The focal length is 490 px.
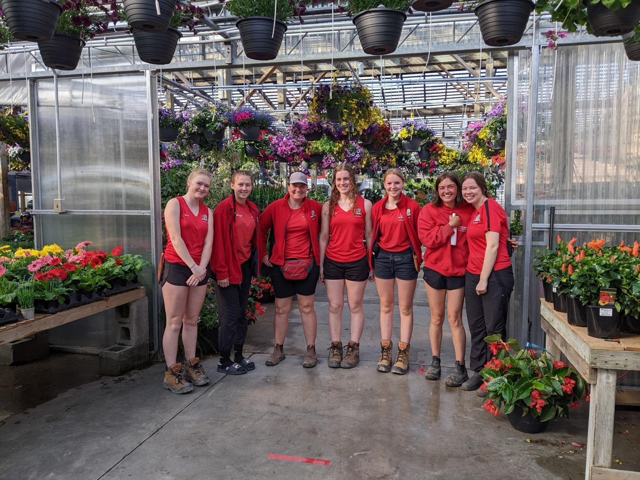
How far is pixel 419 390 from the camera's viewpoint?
3.54 m

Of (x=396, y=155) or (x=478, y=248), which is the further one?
(x=396, y=155)

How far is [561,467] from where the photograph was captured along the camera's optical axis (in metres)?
2.54

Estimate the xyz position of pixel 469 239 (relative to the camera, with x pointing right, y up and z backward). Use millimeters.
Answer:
(1051, 6, -3467)

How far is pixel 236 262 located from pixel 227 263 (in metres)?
0.08

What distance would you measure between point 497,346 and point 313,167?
322 inches

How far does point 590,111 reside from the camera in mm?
3709

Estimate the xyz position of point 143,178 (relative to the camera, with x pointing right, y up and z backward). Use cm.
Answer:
(-156, 55, -438)

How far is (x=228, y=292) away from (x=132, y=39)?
2.93m

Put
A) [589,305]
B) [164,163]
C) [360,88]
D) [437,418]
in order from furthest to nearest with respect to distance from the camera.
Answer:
[164,163] > [360,88] > [437,418] > [589,305]

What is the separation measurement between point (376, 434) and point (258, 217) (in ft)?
6.27

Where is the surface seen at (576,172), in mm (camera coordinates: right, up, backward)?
(1960, 513, -3768)

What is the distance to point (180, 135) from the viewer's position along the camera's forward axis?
743cm

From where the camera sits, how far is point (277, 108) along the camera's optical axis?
53.3 ft

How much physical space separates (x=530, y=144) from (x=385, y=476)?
269cm

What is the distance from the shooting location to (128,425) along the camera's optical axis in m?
3.05

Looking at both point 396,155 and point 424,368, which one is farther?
point 396,155

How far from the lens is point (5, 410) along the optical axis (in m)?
3.35

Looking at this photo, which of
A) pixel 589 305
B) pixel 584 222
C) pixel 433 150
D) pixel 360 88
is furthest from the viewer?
pixel 433 150

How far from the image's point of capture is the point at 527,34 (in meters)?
3.80

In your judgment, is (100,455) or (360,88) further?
(360,88)

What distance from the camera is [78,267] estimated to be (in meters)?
3.84

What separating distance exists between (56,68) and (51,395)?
261 cm
